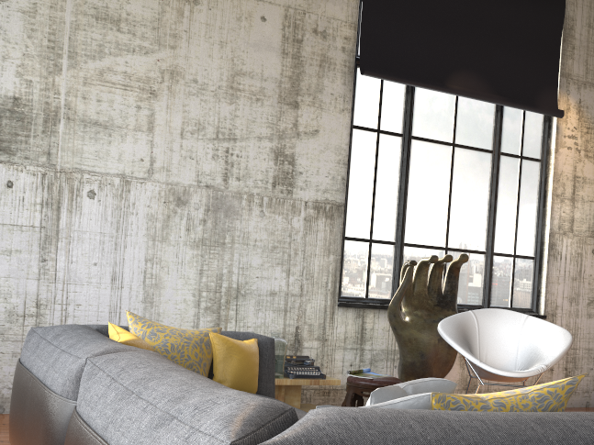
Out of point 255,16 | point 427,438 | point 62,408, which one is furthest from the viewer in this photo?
point 255,16

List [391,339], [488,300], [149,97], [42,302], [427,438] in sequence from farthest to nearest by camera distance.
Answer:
1. [488,300]
2. [391,339]
3. [149,97]
4. [42,302]
5. [427,438]

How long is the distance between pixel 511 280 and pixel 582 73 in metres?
2.39

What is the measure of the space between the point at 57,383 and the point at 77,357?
121 millimetres

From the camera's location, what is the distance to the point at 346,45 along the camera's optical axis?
294 inches

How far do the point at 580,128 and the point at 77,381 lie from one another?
7262 mm

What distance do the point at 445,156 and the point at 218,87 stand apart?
2.49 metres

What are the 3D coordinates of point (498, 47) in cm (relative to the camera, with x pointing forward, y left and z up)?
(825, -202, 176)

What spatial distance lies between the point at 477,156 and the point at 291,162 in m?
2.18

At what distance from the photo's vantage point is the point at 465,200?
8167 mm

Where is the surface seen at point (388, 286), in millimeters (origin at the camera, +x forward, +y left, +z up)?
(7715, -875, -613)

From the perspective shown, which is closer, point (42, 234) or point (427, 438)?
point (427, 438)

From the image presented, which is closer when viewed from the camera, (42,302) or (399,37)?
(42,302)

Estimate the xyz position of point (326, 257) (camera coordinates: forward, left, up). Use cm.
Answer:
(729, -26, -31)

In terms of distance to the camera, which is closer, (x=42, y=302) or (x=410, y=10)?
(x=42, y=302)

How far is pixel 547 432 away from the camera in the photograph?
190 cm

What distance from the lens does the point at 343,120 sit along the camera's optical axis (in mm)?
7419

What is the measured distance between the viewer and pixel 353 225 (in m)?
7.56

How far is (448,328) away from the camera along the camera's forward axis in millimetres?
6377

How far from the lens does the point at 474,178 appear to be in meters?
8.23

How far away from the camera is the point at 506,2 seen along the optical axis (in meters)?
8.29

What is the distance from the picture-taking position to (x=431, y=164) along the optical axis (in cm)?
798

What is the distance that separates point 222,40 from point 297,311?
2.39m
